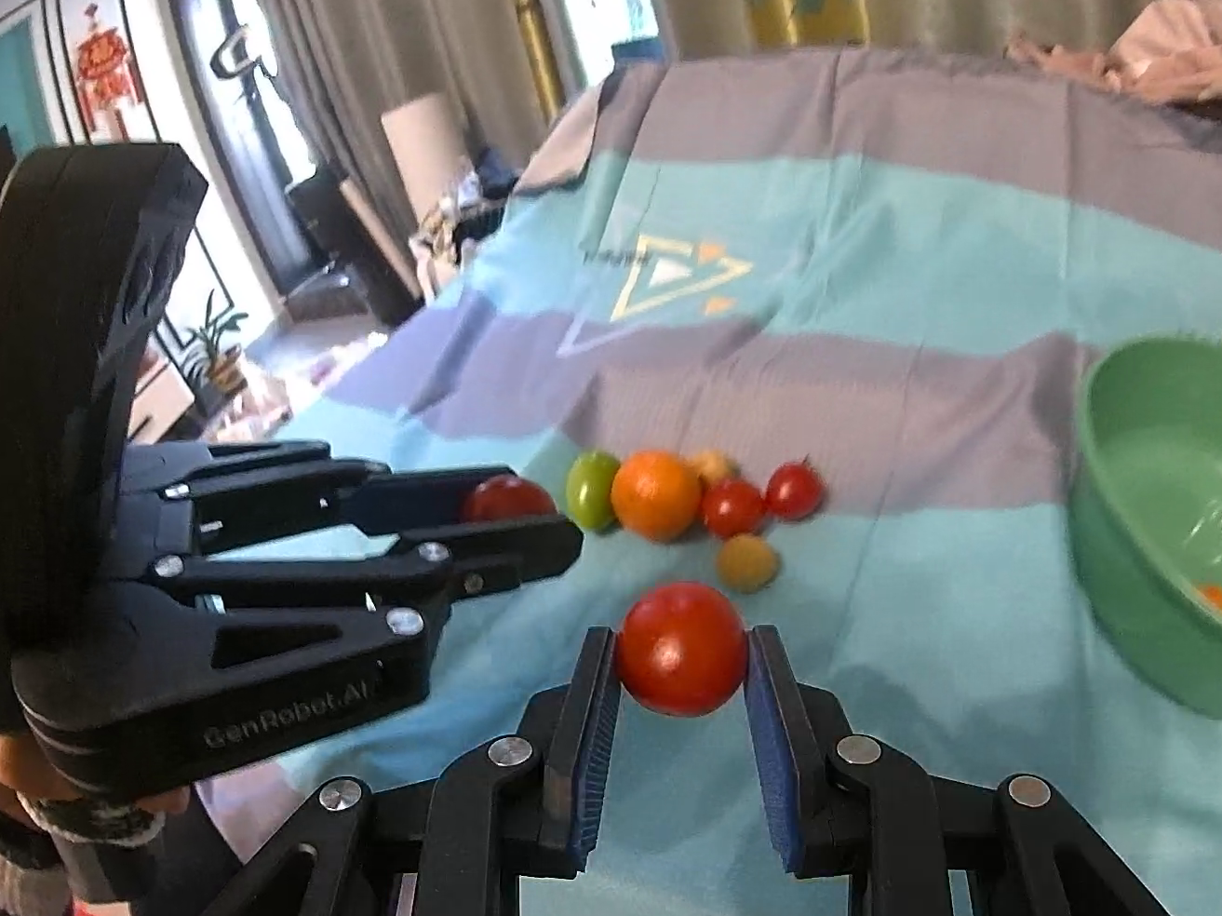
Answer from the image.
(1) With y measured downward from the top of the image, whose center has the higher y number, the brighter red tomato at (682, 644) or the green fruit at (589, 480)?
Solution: the brighter red tomato
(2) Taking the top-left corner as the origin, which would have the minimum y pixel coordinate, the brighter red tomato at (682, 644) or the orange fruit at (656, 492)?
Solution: the orange fruit
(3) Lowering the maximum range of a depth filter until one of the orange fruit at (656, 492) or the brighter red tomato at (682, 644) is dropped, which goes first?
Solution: the orange fruit
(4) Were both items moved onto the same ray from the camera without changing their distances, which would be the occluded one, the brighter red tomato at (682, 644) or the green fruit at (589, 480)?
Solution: the green fruit
